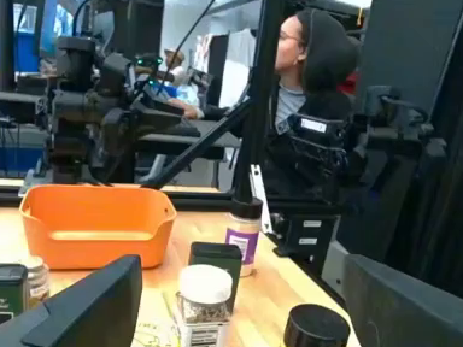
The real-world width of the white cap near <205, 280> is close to 1.7 inches.
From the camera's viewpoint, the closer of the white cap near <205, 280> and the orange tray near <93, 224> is the white cap.
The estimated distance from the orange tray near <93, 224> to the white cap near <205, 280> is 14.7 inches.
